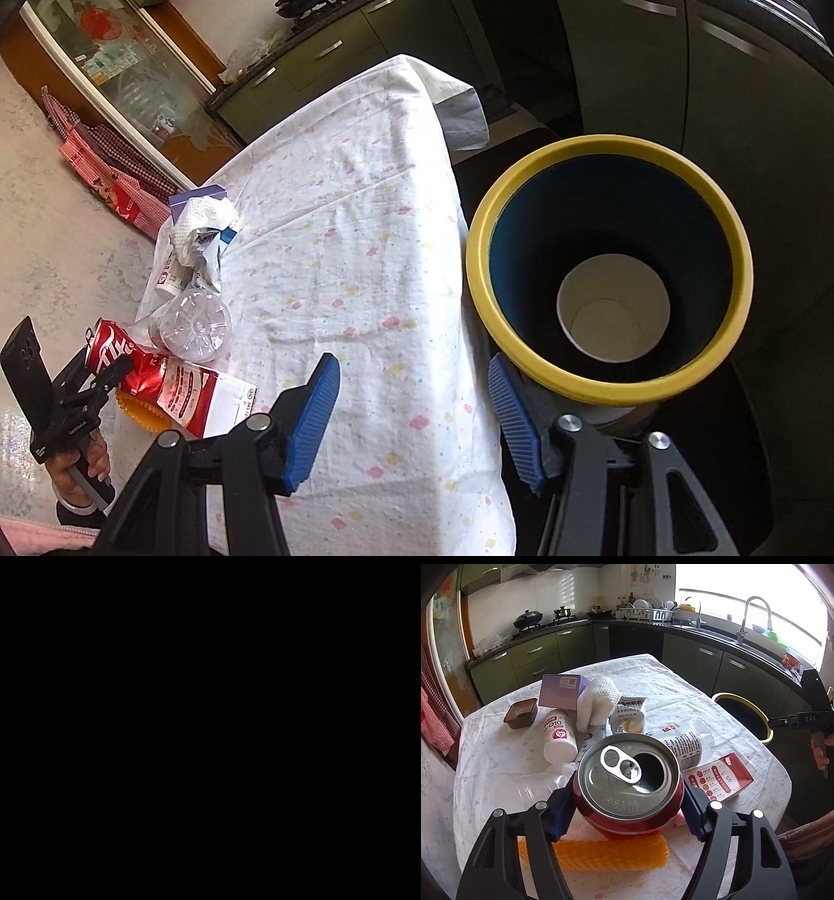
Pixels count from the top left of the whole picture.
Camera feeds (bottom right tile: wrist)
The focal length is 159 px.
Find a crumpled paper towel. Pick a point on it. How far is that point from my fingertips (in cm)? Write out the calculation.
Where the fingertips would meet: at (625, 776), depth ~ 13.1 cm
Crumpled paper towel: at (599, 701), depth ~ 20.8 cm
Forward = object depth - fingertip depth = 20.8 - 13.1 = 7.7 cm
Right of the fingertips ~ -3.5 cm
Down from the fingertips ~ -8.0 cm
Straight-line distance = sqrt(forward**2 + right**2 + down**2) = sqrt(7.7**2 + (-3.5)**2 + (-8.0)**2) = 11.6 cm
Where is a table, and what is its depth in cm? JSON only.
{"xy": [679, 688], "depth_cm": 36.6}
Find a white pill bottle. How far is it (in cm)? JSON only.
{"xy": [559, 737], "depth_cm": 18.6}
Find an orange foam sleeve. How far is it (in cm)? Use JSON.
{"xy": [599, 852], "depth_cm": 8.9}
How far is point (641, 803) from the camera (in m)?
0.074
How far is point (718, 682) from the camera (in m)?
0.732
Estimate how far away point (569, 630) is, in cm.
118.7
